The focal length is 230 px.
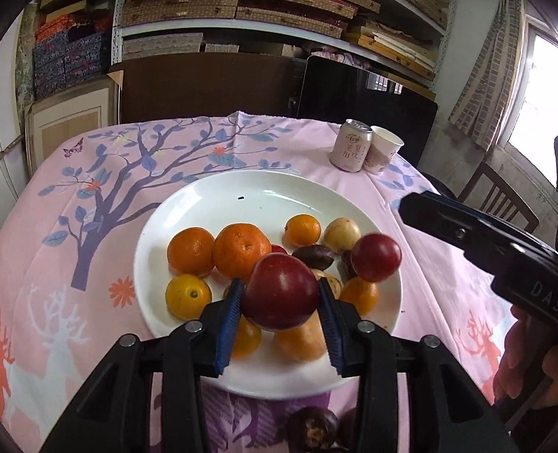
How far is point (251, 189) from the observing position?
11.21 inches

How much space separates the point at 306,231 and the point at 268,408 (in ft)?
0.544

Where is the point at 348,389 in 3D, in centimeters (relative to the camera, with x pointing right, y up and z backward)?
(5.9, -13.7, -14.7)

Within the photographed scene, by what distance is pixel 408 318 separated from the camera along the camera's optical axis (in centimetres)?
20.4

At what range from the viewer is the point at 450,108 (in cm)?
103.0

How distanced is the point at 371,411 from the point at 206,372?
53 mm

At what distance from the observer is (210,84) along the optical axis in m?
0.844

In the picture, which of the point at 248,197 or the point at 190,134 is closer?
the point at 248,197

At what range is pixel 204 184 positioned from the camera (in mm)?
251

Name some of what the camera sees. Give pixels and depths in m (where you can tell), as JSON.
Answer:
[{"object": "wooden chair", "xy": [499, 196]}, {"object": "white plate", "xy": [246, 182], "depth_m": 0.283}, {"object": "paper cup", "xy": [385, 149], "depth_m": 0.372}, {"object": "red plum", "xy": [282, 299], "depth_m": 0.096}, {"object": "drink can", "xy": [350, 151], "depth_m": 0.375}]

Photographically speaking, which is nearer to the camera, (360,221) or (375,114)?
(360,221)

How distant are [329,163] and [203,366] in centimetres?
40.3

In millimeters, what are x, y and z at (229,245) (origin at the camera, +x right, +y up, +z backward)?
(-36, -14, -161)

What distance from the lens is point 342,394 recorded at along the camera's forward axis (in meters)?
0.144

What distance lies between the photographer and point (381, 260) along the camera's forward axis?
0.178 meters

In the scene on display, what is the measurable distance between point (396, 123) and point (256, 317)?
140.4 cm

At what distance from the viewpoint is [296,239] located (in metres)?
0.225

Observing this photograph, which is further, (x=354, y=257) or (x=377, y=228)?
(x=377, y=228)
